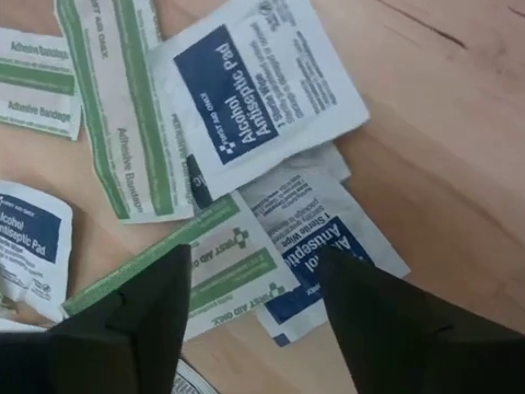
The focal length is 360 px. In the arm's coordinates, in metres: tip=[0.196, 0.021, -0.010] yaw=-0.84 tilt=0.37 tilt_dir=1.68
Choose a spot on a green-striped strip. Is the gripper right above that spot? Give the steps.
Green-striped strip: pixel (220, 259)
Spot straight below the gripper: (261, 257)
Error right in the image ≈ -0.013 m
Error up in the image ≈ -0.002 m
Image right, in the arm's axes = (cos(yaw), sin(yaw)) = (cos(-0.84), sin(-0.84)) = (0.667, -0.745)
Image up, in the arm's axes = (-sin(yaw), cos(yaw)) = (0.745, 0.667)
Move = error right × image right + error up × image up = -0.013 × (0.667, -0.745) + (-0.002) × (0.745, 0.667) = (-0.010, 0.008) m
Goal = tip + move = (0.196, 0.021) + (-0.010, 0.008) = (0.186, 0.029) m
Length of the move = √((-0.010)² + 0.008²) = 0.013 m
Lined up (within 0.02 m)? 0.013 < 0.02, so yes
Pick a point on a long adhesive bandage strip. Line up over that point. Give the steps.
Long adhesive bandage strip: pixel (118, 122)
Spot straight below the gripper: (261, 257)
Error right in the image ≈ -0.050 m
Error up in the image ≈ 0.043 m
Image right, in the arm's axes = (cos(yaw), sin(yaw)) = (cos(-0.84), sin(-0.84)) = (0.667, -0.745)
Image up, in the arm's axes = (-sin(yaw), cos(yaw)) = (0.745, 0.667)
Move = error right × image right + error up × image up = -0.050 × (0.667, -0.745) + 0.043 × (0.745, 0.667) = (-0.001, 0.066) m
Goal = tip + move = (0.196, 0.021) + (-0.001, 0.066) = (0.195, 0.087) m
Length of the move = √((-0.001)² + 0.066²) = 0.066 m
Lined up already (within 0.02 m)? 0.066 ≥ 0.02, so no
